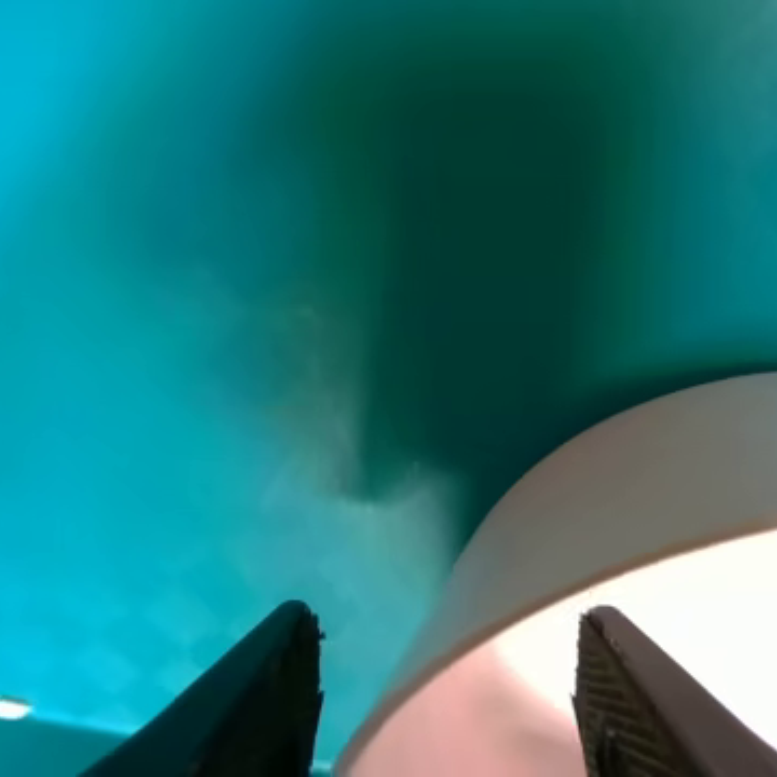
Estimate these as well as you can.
**Where is the teal tray near (85, 257) vertically relative to where my hand is pointing, in the wrist camera image (cm)?**
Up by 5 cm.

**left or right of the jaws: the teal tray near (85, 257)**
Left.

**Camera-to-teal tray near (85, 257) range (cm)?**
About 10 cm.

